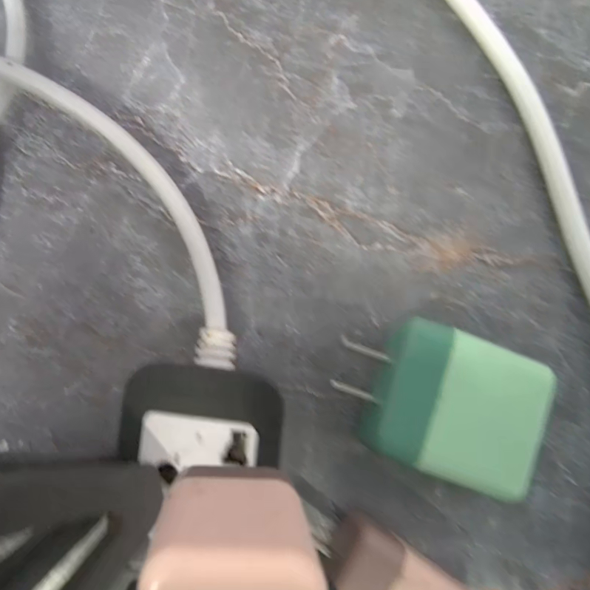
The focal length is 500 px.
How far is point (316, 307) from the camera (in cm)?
18.0
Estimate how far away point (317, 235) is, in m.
0.183
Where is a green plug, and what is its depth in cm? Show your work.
Position in the image: (461, 399)
Edges: (416, 469), (464, 332)
Size in pixels = sqrt((464 - 416)^2 + (469 - 332)^2) = 145 px
True size: about 4.1 cm
Depth = focal length * true size / size in pixels = 500 * 4.1 / 145 = 14.1 cm
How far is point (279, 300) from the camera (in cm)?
18.1
